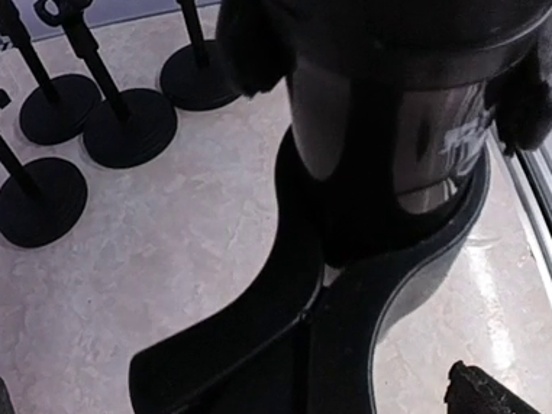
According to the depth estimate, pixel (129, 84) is six hundred eighteen millimetres from the camera.
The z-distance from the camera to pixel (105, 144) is five hundred fifty-one millimetres.
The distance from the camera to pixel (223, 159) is five hundred thirty-four millimetres.
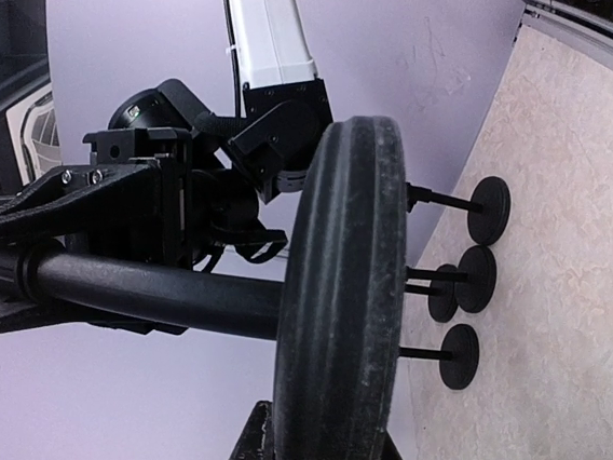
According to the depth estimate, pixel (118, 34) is six hundred six millimetres from the camera.
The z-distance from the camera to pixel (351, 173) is sixty millimetres.
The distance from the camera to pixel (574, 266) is three hundred sixty-three millimetres.
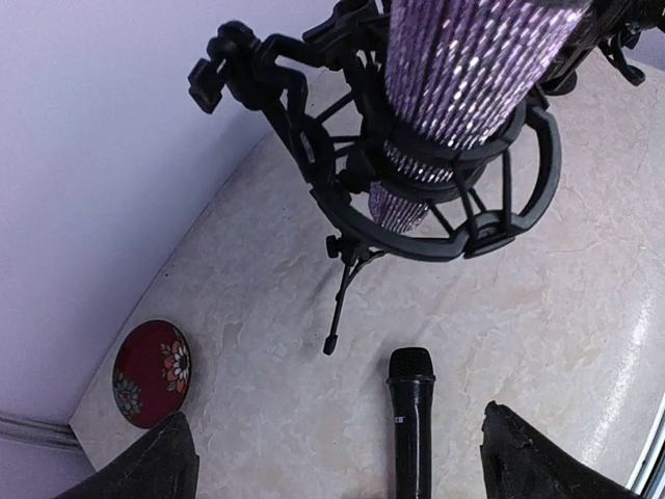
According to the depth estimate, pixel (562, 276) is three hundred sixty-nine millimetres from the camera.
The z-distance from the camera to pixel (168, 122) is four hundred seventy millimetres.
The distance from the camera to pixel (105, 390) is four hundred eighty-five millimetres.
